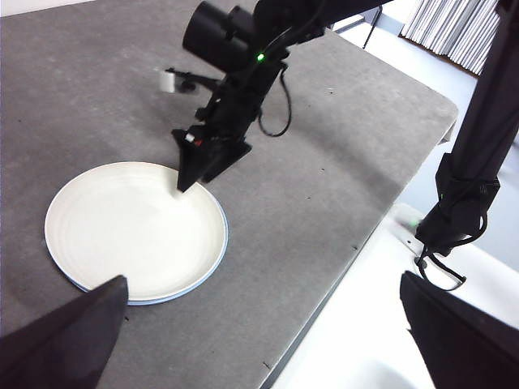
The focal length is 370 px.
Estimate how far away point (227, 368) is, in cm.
39.1
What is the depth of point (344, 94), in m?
0.84
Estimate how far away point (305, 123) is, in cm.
72.5
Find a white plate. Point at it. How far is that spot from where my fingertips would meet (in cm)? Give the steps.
Where the fingertips would meet: pixel (268, 283), depth ≈ 12.3 cm
White plate: pixel (122, 219), depth ≈ 47.8 cm
Forward = object depth - fingertip depth = 47.8 - 12.3 = 35.5 cm
Right of the fingertips ≈ -18.7 cm
Down from the fingertips ≈ 0.2 cm
Distance = √(forward² + right² + down²) = √(35.5² + (-18.7)² + 0.2²) = 40.1 cm
